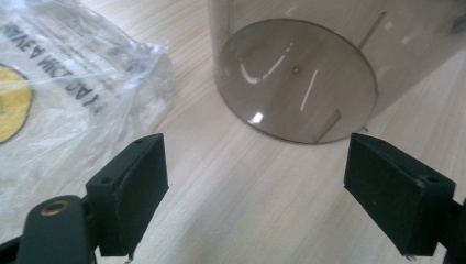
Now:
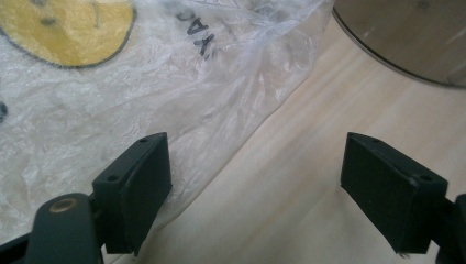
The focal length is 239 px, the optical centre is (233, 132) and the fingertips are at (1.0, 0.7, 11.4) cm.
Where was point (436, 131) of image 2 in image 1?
[303, 189]
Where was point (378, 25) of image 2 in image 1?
[258, 98]
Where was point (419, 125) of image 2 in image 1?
[289, 186]
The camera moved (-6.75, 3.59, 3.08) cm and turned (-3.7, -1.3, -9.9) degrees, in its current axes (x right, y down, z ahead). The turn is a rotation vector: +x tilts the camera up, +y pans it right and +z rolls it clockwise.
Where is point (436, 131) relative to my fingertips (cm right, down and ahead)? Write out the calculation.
Match in image 1: (303, 189)
Lens distortion: small
Without the rotation = (303, 189) rotated by (3.7, 1.3, 9.9) degrees = (298, 185)
Disparity in x = 298 - 436 = -138 px
Pixels from centre = 298 - 233 = 65 px
Depth = (focal length × move right - pixels from centre × move ahead) / disparity = (239 × (-6.75) - 65 × 3.08) / (-138) = (-1613.25 - 200.2) / (-138) = -1813.45 / (-138) = 13.1 cm
Right of the camera ≈ 11.3 cm
Down from the camera ≈ 0.0 cm
From the fingertips = (right, down, depth) - fingertips = (11.3, 0.0, 13.1) - (1.0, 0.7, 11.4) = (10.3, -0.7, 1.7) cm
Would the fingertips close on that exact spot? no
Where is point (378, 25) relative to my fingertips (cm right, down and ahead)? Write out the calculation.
Match in image 1: (258, 98)
Lens distortion: small
Without the rotation = (258, 98) rotated by (3.7, 1.3, 9.9) degrees = (271, 87)
Disparity in x = 271 - 378 = -107 px
Pixels from centre = 271 - 233 = 38 px
Depth = (focal length × move right - pixels from centre × move ahead) / disparity = (239 × (-6.75) - 38 × 3.08) / (-107) = (-1613.25 - 117.04) / (-107) = -1730.29 / (-107) = 16.2 cm
Right of the camera ≈ 10.0 cm
Down from the camera ≈ -7.3 cm
From the fingertips = (right, down, depth) - fingertips = (10.0, -7.3, 16.2) - (1.0, 0.7, 11.4) = (9.0, -8.0, 4.8) cm
Would the fingertips close on that exact spot? no
